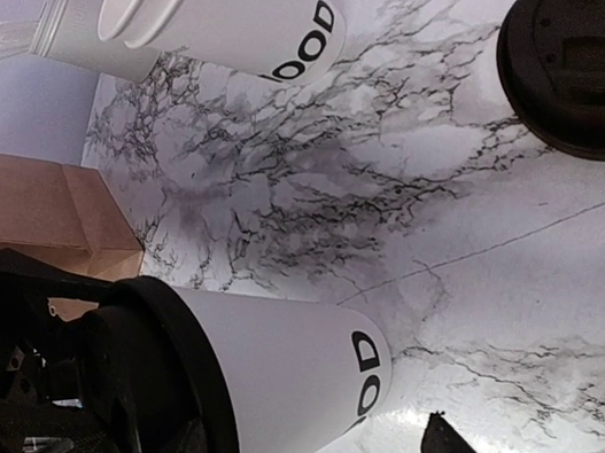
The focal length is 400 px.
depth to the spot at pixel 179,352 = 9.8 cm
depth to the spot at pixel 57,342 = 17.1 cm
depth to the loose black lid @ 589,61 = 11.2 cm
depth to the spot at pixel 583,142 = 12.1 cm
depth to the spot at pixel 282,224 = 24.4 cm
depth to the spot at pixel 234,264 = 27.4 cm
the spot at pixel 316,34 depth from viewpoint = 20.5 cm
